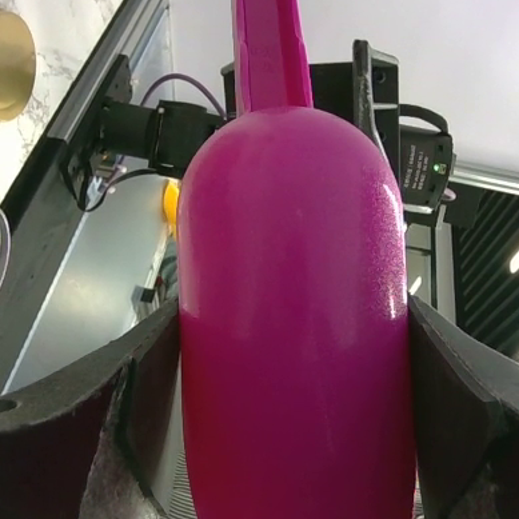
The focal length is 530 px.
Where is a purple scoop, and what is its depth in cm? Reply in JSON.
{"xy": [298, 387], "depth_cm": 10.6}
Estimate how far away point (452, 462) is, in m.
0.084
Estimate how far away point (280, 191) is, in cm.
11.2
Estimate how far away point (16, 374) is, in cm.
53.4
